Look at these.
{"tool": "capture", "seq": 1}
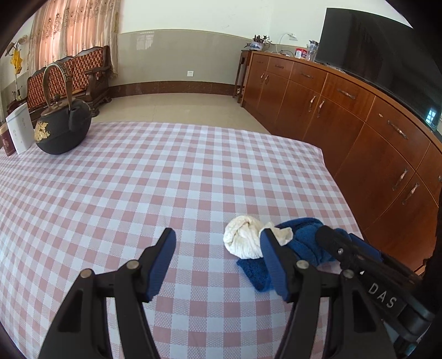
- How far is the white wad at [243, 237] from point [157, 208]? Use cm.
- around 10.5 centimeters
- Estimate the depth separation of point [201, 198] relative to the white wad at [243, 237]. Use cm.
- around 6.1 centimeters
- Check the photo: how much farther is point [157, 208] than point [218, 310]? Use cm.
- around 7.0 centimeters
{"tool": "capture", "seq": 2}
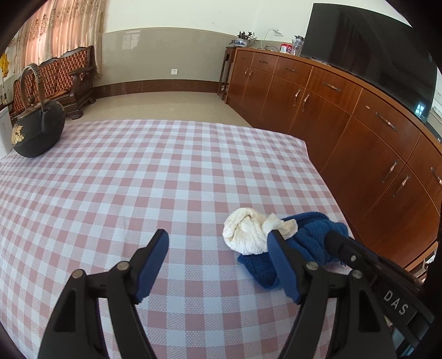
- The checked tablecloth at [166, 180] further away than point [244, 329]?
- yep
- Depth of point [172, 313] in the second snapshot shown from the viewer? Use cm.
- around 10.1 centimeters
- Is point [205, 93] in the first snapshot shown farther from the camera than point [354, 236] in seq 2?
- yep
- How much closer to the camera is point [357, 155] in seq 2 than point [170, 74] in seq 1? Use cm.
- 130.2 centimeters
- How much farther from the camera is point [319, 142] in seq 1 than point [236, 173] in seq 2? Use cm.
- 70.4 centimeters
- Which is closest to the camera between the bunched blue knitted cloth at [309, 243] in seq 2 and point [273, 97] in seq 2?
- the bunched blue knitted cloth at [309, 243] in seq 2
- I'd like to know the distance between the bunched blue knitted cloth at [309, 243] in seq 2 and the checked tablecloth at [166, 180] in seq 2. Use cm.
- around 17.2 centimeters
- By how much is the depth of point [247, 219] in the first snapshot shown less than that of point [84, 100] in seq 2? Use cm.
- 118.6 centimeters
